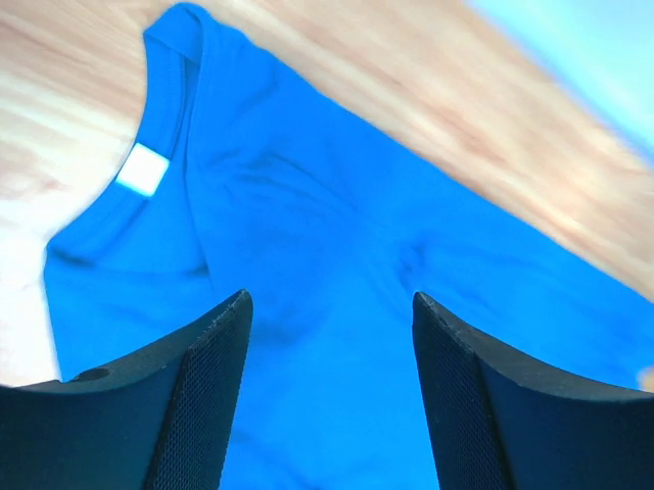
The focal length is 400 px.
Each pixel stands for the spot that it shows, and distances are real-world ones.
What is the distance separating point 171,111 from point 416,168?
19.0 centimetres

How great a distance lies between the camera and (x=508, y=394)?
68 mm

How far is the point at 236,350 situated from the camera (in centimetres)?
12.7

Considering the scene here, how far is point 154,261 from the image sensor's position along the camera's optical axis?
26.7cm

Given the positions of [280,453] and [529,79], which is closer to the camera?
[280,453]

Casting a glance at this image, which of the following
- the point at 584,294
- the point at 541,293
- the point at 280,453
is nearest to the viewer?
the point at 280,453

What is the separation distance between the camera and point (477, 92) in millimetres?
342

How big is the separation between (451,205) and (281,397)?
21.7cm

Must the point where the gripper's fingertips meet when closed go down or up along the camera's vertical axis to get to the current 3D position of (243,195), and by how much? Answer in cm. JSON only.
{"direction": "up", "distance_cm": 5.7}

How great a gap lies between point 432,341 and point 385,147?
226mm

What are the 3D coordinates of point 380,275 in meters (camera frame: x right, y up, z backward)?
(0.039, -0.023, -0.334)

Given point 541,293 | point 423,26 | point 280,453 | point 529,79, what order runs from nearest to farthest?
point 423,26, point 280,453, point 529,79, point 541,293

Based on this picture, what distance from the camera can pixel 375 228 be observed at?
324 millimetres

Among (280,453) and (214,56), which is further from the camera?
(280,453)

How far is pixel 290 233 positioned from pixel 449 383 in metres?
0.211

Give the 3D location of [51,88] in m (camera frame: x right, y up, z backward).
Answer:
(-0.165, 0.094, -0.231)

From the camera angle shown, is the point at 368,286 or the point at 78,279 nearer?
the point at 78,279

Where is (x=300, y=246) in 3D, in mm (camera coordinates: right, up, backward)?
(-25, 1, -304)

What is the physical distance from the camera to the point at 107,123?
24.5 cm

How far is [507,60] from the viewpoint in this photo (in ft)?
1.139

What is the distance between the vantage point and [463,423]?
0.297ft

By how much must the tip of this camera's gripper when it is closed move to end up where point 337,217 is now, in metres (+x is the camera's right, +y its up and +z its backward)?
(0.004, 0.044, -0.161)

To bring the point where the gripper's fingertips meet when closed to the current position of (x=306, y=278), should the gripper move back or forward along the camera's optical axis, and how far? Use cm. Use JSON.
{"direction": "forward", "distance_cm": 16.1}

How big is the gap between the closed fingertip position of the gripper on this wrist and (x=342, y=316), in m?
0.185

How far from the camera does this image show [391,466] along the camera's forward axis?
38.4 centimetres

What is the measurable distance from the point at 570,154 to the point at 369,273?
0.247m

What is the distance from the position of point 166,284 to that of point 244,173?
0.308 feet
